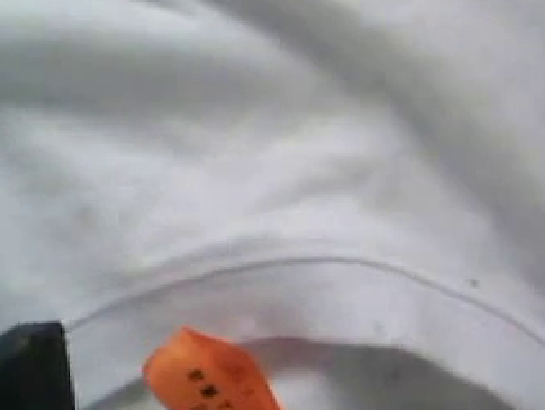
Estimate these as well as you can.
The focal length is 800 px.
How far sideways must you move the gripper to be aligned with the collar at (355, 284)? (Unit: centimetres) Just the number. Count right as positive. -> -0.8
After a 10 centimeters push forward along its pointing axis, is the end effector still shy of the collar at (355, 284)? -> Nope.
